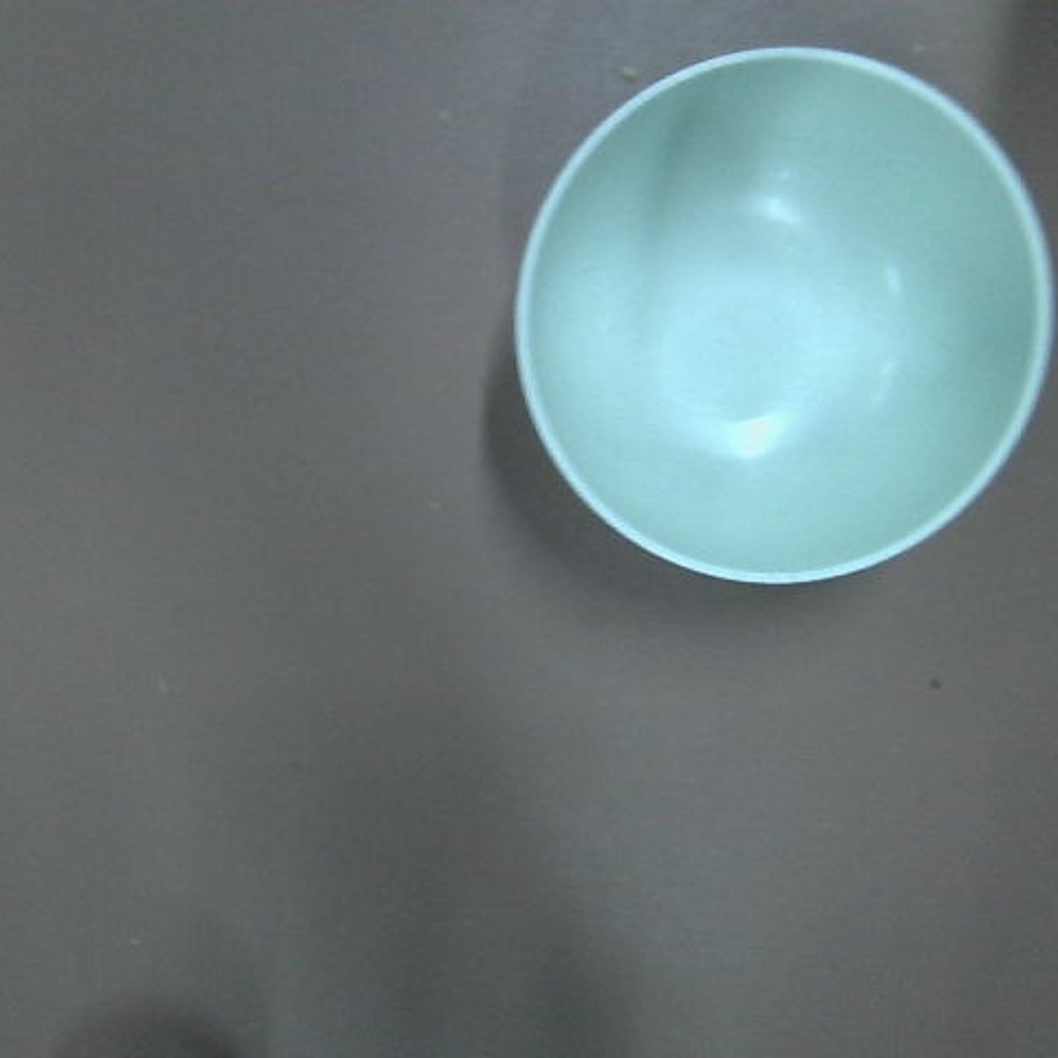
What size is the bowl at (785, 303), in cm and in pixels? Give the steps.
True span: about 13.5 cm
Edges: (516, 315), (1052, 315)
Span in the image = 1052 - 516 = 536 px
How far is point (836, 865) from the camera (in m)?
0.335
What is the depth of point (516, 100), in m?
0.305
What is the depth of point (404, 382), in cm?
31.9
